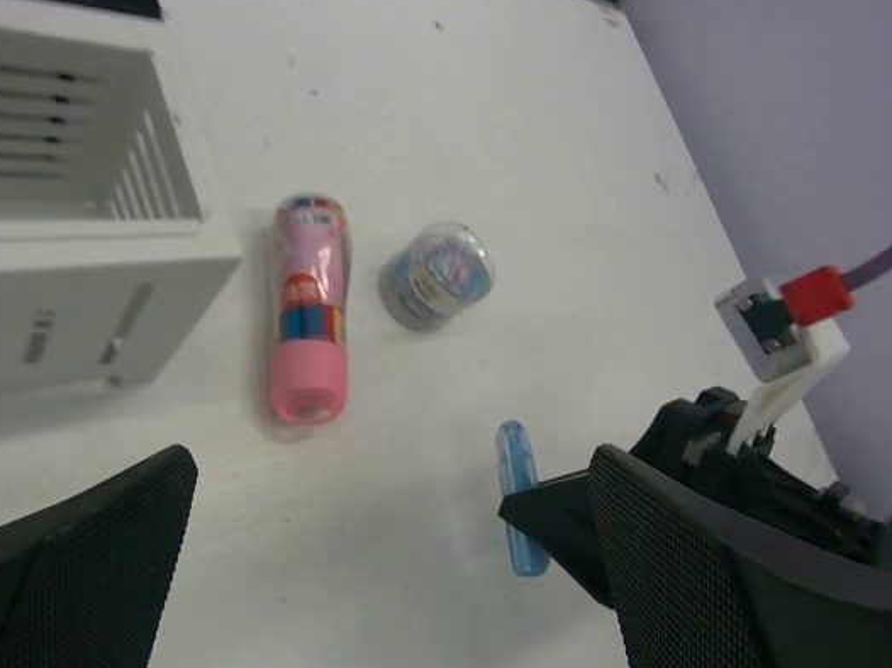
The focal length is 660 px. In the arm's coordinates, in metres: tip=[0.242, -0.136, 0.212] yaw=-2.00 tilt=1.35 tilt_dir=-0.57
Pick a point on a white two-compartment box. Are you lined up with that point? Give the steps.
White two-compartment box: at (36, 289)
Going straight down, the gripper lands at: (155, 602)
Offset right in the picture ~ -0.080 m
Offset up in the picture ~ 0.076 m
Picture right, in the arm's axes = (cos(yaw), sin(yaw)) = (cos(-2.00), sin(-2.00)) = (-0.416, -0.909)
Picture up, in the arm's axes = (-sin(yaw), cos(yaw)) = (0.909, -0.416)
Move = offset right * picture right + offset up * picture up = -0.080 * (-0.416, -0.909) + 0.076 * (0.909, -0.416) = (0.102, 0.041) m
New position = tip + move = (0.242, -0.136) + (0.102, 0.041) = (0.344, -0.095) m
Distance to move = sqrt(0.102**2 + 0.041**2) = 0.110 m
Lined up (within 0.02 m)? 0.110 >= 0.02, so no
